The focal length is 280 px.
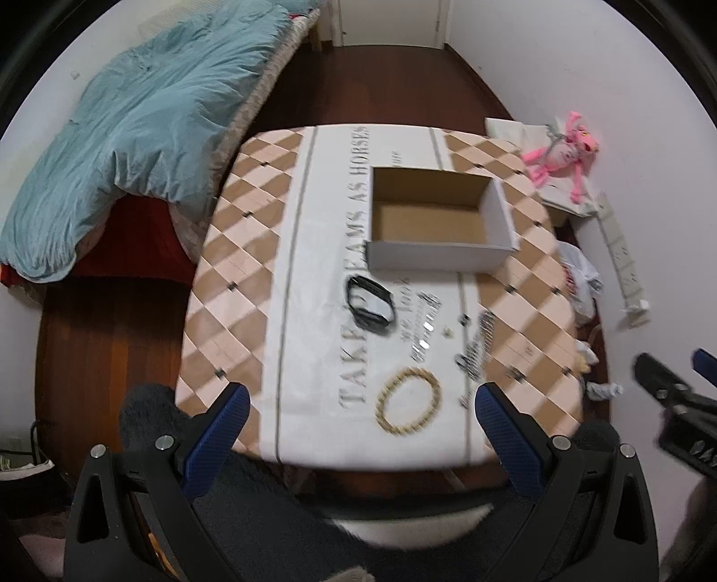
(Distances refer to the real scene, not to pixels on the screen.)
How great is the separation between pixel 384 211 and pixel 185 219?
380mm

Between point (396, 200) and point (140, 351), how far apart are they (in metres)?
1.02

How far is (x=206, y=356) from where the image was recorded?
32.2 centimetres

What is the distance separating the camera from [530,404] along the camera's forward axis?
29.1 cm

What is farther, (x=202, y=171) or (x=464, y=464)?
(x=202, y=171)

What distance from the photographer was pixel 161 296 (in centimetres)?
84.3

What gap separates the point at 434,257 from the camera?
31.3 centimetres

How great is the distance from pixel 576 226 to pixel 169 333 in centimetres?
154.6

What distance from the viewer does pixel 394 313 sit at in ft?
1.10

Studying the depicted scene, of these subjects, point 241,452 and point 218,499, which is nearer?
point 218,499

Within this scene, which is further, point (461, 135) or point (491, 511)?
point (461, 135)

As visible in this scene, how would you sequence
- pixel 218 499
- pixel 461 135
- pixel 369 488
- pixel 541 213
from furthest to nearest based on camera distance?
1. pixel 369 488
2. pixel 461 135
3. pixel 541 213
4. pixel 218 499

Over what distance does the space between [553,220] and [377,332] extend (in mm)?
870

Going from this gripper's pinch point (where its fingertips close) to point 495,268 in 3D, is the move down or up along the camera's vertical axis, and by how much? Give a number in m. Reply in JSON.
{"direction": "up", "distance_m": 0.083}

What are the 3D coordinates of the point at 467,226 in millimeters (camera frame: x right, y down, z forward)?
(157, -115, 373)

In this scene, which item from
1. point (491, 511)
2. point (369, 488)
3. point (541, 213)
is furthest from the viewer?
point (369, 488)

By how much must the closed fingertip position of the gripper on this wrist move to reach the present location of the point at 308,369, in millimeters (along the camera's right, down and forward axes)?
(-61, 42, 186)

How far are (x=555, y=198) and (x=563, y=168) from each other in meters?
0.15

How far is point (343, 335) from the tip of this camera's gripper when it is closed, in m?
0.20

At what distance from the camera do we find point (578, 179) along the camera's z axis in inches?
25.72

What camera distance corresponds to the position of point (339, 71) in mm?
1336

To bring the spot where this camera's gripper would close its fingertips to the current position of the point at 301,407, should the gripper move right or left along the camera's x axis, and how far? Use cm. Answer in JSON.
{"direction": "left", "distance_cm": 7.0}

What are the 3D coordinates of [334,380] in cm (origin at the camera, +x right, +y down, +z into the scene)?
(-3.1, 8.9, 31.1)

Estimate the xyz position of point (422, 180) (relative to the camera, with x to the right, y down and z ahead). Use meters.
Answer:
(0.083, -0.169, 0.342)

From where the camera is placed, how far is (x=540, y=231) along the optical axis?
0.37m

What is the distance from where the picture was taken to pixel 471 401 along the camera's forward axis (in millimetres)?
298

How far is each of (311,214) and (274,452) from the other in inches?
13.00
